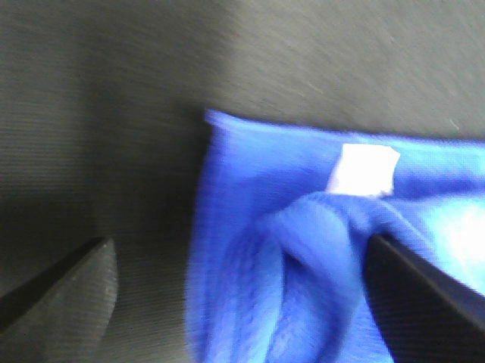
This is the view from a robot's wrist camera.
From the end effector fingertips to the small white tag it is 67 mm.
